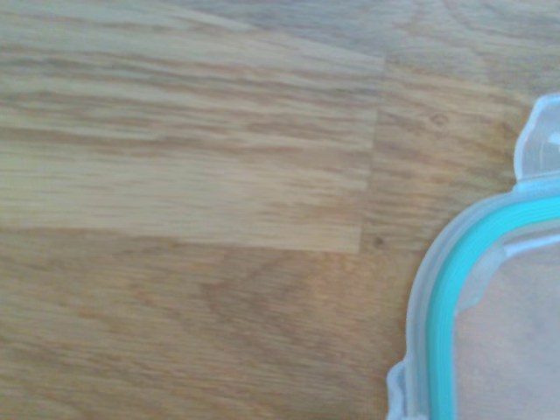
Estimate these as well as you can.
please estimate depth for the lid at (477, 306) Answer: 0.157 m from the camera.
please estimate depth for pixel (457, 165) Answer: 0.149 m from the camera.
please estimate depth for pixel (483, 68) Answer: 0.149 m from the camera.
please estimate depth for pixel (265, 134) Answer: 0.123 m from the camera.
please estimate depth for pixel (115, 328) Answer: 0.113 m from the camera.
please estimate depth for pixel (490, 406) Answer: 0.163 m from the camera.
